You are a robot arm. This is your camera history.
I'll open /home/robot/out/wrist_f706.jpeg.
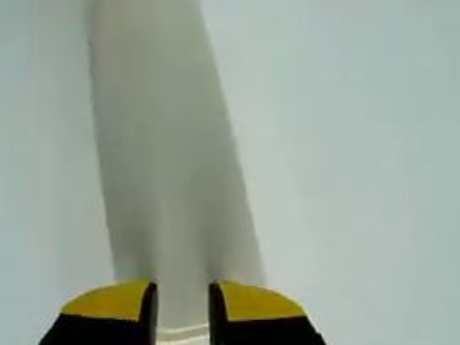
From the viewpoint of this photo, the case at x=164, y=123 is 0.17 m away.
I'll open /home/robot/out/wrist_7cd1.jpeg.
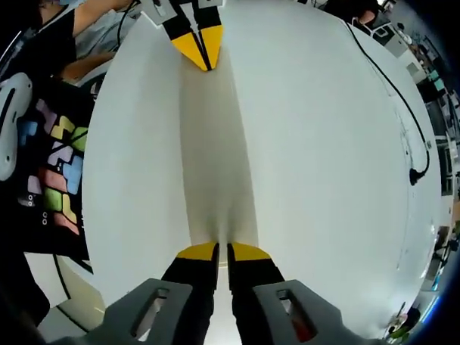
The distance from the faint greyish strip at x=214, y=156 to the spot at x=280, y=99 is 0.11 m.
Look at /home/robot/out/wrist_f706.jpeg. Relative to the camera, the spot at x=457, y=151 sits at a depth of 0.19 m.
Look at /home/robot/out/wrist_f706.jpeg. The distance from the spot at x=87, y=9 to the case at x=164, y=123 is 0.09 m.
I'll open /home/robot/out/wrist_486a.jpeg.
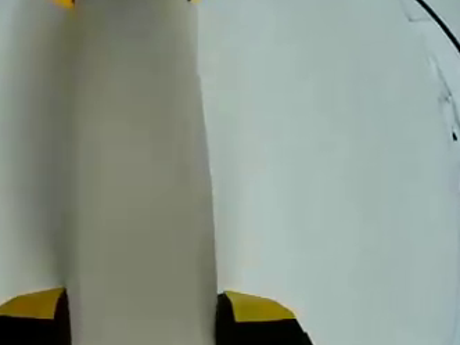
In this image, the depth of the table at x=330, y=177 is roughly 0.16 m.
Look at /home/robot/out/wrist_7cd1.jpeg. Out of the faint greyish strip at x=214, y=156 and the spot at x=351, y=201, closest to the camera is the faint greyish strip at x=214, y=156.
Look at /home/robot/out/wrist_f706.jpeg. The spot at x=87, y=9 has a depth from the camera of 0.18 m.
